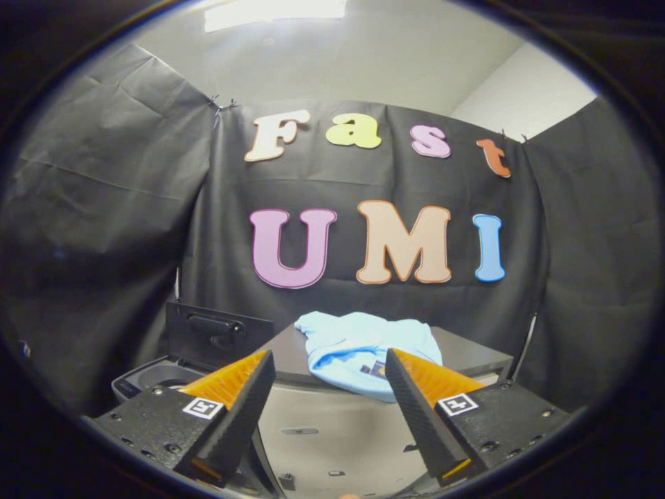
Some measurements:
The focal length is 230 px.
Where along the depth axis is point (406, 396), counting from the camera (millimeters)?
88 millimeters.
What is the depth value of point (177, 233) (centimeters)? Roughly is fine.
69 centimeters.
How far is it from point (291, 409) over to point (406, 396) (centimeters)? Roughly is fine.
21 centimeters.
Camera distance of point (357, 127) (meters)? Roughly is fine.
0.83 meters.
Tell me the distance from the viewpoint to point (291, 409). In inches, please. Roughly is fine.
8 inches.
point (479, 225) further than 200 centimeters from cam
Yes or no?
No.
